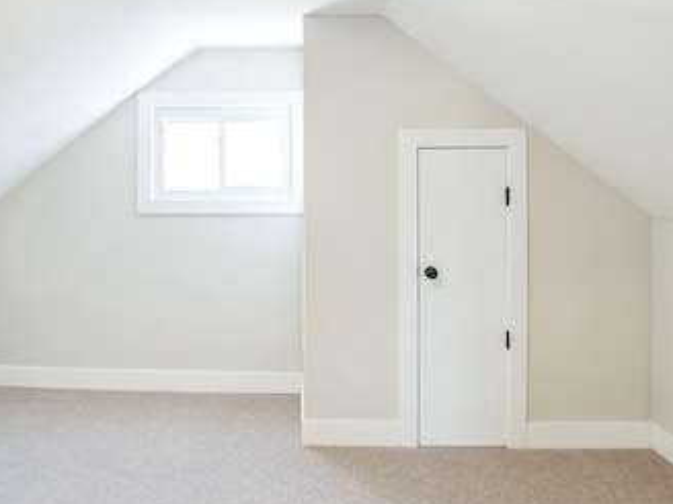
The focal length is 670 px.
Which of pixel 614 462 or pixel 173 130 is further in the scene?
pixel 173 130

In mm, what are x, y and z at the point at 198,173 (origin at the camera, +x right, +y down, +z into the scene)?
(-998, -568, 4671)

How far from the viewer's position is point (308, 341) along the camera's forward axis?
3.75m

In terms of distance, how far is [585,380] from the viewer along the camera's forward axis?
3.90 meters

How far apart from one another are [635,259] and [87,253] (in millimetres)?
3414

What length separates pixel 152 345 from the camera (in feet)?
15.2

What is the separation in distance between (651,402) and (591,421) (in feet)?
1.08

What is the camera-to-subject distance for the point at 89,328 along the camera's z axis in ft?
15.0

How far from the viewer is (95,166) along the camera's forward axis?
451 cm

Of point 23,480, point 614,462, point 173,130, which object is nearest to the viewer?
point 23,480

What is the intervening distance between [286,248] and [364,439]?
142 centimetres

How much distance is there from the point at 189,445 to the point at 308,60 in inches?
86.6

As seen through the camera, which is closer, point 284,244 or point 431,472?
point 431,472

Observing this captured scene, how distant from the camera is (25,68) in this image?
9.27ft

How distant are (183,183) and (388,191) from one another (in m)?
1.68

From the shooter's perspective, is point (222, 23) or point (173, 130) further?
point (173, 130)

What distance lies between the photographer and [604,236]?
3838 millimetres

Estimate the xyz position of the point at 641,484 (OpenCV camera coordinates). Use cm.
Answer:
(139, 106, 346)

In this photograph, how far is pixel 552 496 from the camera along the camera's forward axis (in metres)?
3.29

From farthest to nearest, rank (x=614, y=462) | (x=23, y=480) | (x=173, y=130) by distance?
(x=173, y=130)
(x=614, y=462)
(x=23, y=480)

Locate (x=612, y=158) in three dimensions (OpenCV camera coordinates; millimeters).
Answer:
(1288, -455, 3321)

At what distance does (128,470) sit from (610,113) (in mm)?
2743

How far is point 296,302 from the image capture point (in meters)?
4.67
